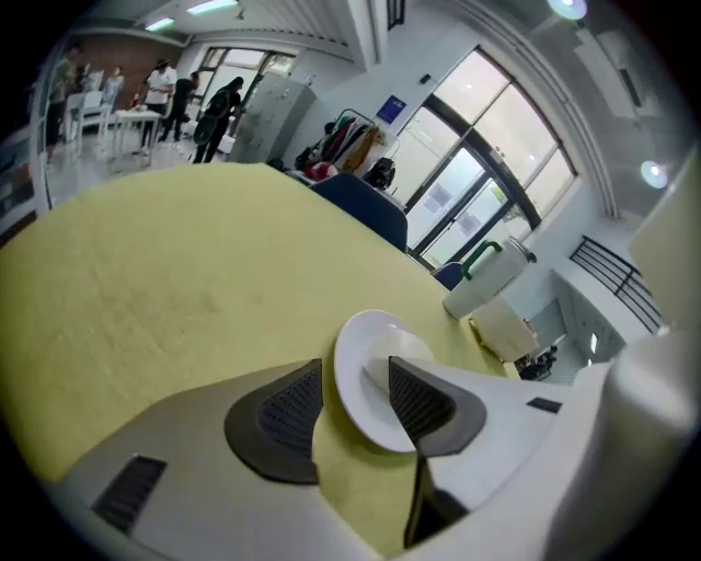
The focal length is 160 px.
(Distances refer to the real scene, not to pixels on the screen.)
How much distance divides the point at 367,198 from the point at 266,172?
31.1 centimetres

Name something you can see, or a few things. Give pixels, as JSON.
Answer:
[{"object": "plate", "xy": [360, 361]}]

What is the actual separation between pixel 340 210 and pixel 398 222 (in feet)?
0.68

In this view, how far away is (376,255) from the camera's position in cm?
36.2

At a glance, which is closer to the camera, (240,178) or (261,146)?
(240,178)

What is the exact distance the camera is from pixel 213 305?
0.354ft

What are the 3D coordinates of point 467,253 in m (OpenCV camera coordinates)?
(2.529, -0.586, 3.229)

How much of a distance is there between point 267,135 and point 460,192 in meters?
3.61

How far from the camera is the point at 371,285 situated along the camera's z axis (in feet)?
0.88

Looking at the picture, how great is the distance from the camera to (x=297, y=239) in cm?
23.6

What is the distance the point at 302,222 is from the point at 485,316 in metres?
0.52

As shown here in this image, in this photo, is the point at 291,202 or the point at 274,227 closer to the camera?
the point at 274,227

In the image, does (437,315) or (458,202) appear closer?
(437,315)

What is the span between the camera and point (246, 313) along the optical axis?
0.401 ft

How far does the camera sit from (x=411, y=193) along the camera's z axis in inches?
111.89

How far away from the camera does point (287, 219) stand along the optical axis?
259 mm

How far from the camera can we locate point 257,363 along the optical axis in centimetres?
10.2

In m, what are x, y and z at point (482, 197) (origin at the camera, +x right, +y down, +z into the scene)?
(2.566, -1.634, 2.593)
